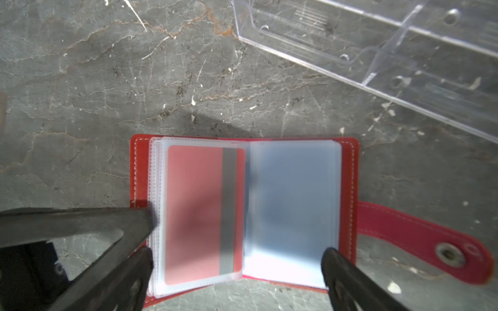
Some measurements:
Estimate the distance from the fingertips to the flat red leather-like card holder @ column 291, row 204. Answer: About 4.9 centimetres straight-line.
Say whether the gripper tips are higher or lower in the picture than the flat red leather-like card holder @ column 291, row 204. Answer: In the picture, the gripper tips appear lower than the flat red leather-like card holder @ column 291, row 204.
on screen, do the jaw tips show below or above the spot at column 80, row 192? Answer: The jaw tips appear below the spot at column 80, row 192 in the 2D image.
